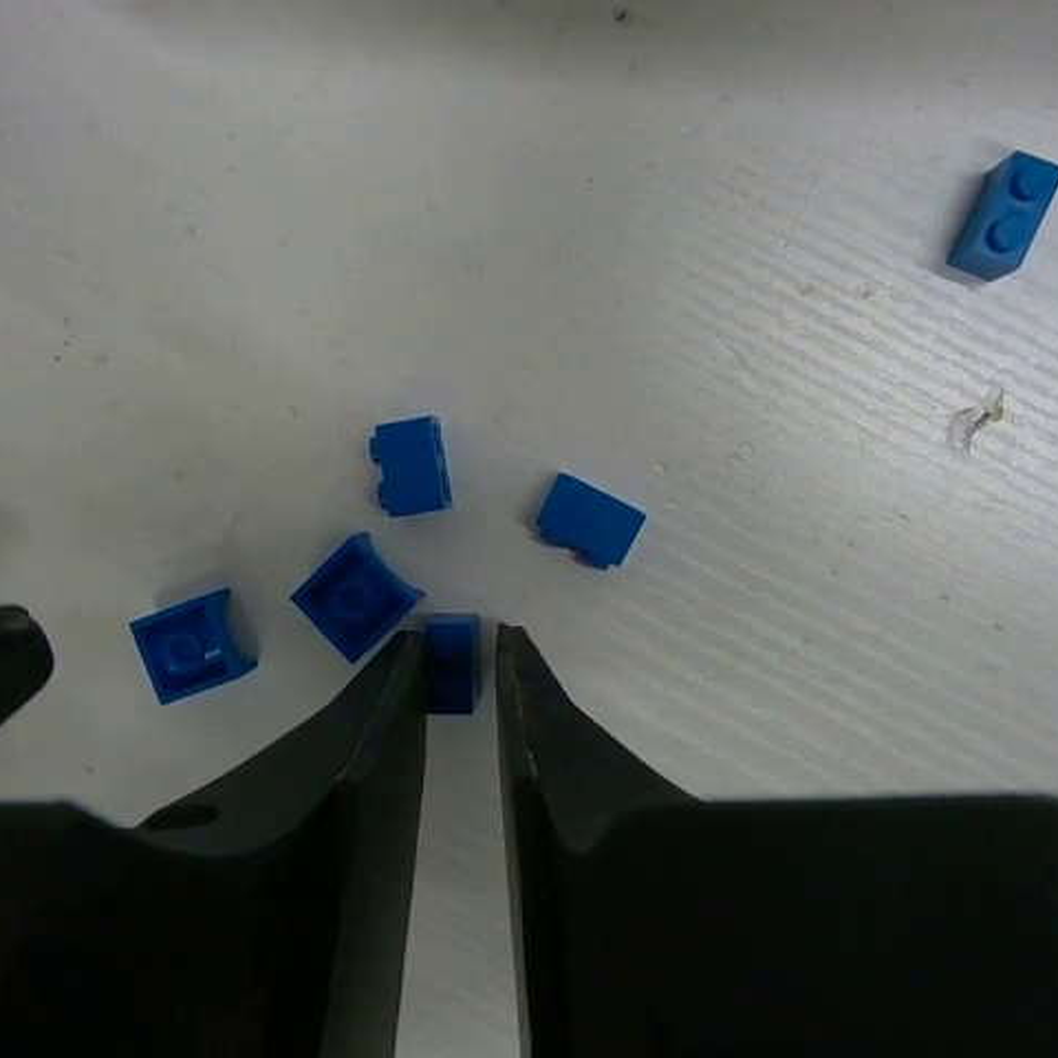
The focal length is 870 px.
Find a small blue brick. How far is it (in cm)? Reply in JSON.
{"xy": [190, 655], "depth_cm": 15.4}
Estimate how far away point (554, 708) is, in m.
0.104
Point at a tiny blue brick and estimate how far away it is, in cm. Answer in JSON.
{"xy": [1019, 188], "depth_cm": 12.6}
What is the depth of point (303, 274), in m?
0.152
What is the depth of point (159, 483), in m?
0.158
